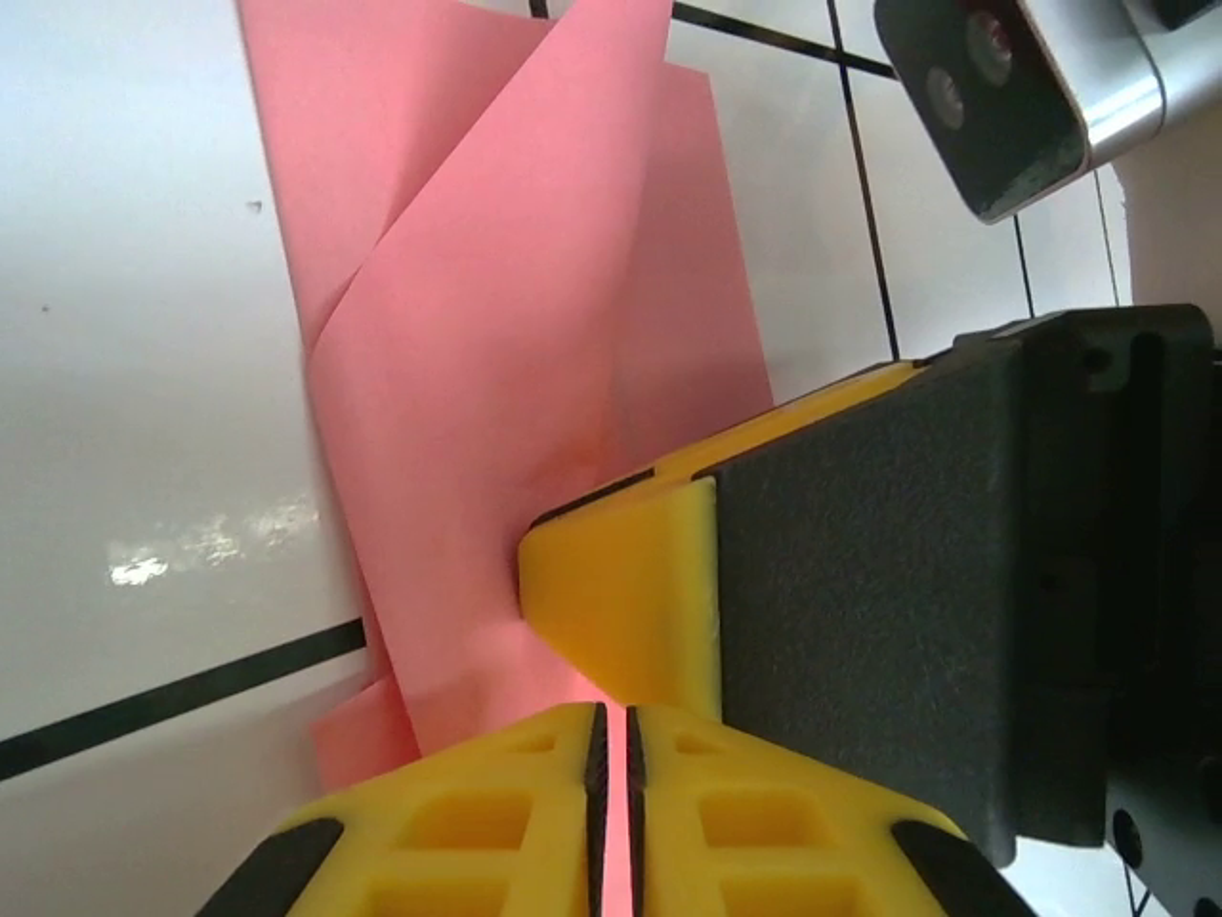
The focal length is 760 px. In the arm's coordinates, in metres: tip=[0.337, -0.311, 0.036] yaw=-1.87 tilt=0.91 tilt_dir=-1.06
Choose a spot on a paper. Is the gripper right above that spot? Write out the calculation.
Paper: pixel (503, 190)
Where the gripper would land: (501, 710)
Gap right in the image ≈ -0.003 m
Gap up in the image ≈ 0.082 m
Image right, in the arm's axes = (cos(yaw), sin(yaw)) = (cos(-1.87), sin(-1.87)) = (-0.295, -0.956)
Image up, in the arm's axes = (-sin(yaw), cos(yaw)) = (0.956, -0.295)
Move = gap right × image right + gap up × image up = -0.003 × (-0.295, -0.956) + 0.082 × (0.956, -0.295) = (0.079, -0.021) m
New position = tip + move = (0.337, -0.311) + (0.079, -0.021) = (0.416, -0.332) m
Length of the move = √(0.079² + (-0.021)²) = 0.082 m
Lined up (within 0.02 m)? 0.082 ≥ 0.02, so no
